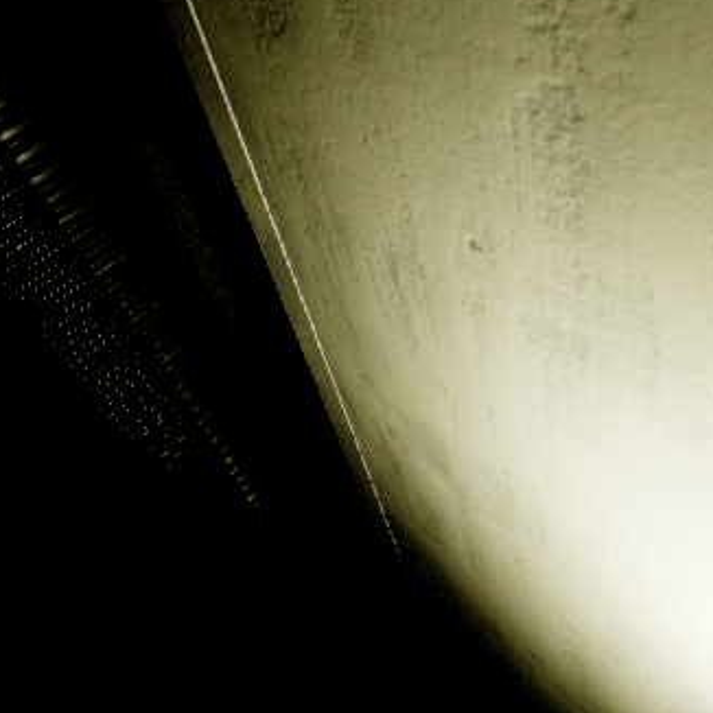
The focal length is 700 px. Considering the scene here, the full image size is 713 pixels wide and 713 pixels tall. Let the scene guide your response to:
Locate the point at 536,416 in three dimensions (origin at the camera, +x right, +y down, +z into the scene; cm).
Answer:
(75, 23, 298)

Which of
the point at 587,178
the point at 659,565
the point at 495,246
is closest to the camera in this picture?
the point at 587,178

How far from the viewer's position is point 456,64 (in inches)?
76.6

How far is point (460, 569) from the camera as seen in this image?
17.6ft

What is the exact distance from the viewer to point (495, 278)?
8.29 ft

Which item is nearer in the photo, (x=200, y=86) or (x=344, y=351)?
(x=200, y=86)

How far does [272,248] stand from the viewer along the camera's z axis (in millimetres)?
3912

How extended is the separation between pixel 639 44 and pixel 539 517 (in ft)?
8.62

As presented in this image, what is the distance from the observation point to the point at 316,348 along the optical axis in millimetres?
4491

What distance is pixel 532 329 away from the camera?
8.43ft

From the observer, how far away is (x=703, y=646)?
3.26 meters

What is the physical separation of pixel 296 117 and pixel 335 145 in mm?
232

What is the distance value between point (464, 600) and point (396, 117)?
14.8 ft

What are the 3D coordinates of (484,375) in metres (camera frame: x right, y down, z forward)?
(0.55, 0.07, 3.08)

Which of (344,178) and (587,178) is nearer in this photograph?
(587,178)

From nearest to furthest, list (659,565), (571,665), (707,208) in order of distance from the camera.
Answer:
(707,208) → (659,565) → (571,665)

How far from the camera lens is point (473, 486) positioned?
405cm

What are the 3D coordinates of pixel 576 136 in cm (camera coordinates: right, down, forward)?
(58, -59, 181)

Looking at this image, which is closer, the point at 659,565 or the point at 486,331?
the point at 486,331

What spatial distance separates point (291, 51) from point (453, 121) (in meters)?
0.78

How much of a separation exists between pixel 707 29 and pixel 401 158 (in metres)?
1.21

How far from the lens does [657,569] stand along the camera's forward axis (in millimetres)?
3098

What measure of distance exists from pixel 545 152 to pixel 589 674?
3889mm
